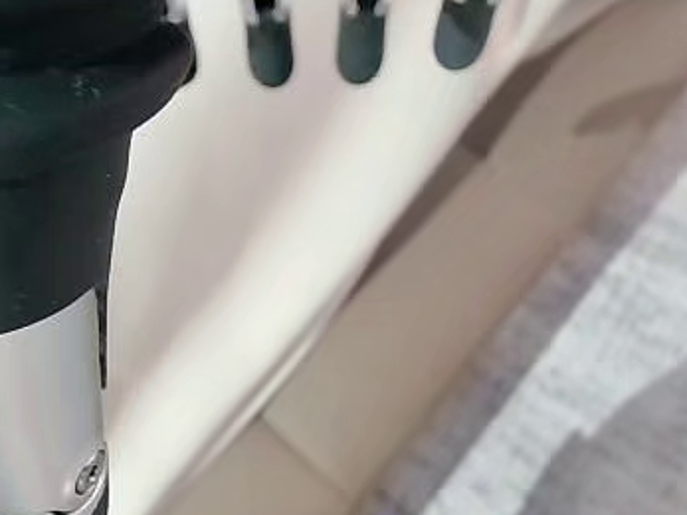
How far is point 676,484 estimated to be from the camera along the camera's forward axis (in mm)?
590

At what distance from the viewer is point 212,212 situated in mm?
291

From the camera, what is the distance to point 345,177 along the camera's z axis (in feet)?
1.11

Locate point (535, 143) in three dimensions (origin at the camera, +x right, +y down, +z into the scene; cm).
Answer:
(13.0, -7.8, 44.5)

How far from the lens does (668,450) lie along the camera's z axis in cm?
60.1

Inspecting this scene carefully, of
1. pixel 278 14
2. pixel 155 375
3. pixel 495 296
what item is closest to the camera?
pixel 278 14

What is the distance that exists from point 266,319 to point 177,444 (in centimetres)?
8.0

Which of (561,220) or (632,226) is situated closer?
(561,220)

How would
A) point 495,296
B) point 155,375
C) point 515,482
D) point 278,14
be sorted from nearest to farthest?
point 278,14
point 155,375
point 495,296
point 515,482

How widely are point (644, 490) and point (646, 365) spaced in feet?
0.37

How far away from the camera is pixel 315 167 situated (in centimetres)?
32.6

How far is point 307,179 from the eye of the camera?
0.32 m

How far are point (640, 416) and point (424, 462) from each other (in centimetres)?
19.9

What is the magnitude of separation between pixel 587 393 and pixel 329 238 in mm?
388

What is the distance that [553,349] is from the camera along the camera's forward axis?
0.64m

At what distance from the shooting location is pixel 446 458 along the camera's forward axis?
60.1 centimetres

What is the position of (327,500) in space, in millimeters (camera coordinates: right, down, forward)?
(-10, 142, 375)

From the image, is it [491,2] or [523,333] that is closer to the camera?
[491,2]

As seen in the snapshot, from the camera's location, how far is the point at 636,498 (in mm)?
586

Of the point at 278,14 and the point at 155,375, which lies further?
the point at 155,375

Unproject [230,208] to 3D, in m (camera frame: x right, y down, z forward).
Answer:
(-0.055, -0.024, 0.298)

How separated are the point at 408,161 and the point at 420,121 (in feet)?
0.07

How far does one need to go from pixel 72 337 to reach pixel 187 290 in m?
0.23
